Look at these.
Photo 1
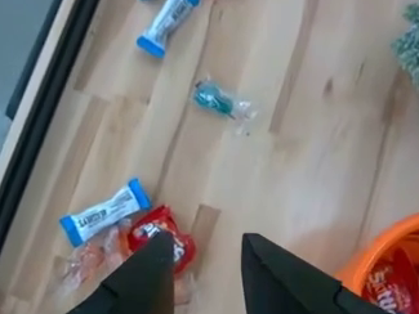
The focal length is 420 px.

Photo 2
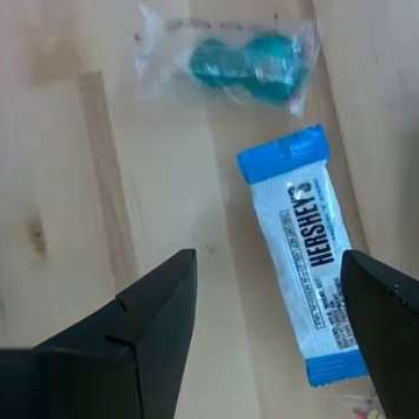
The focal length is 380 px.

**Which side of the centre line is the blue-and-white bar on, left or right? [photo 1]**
left

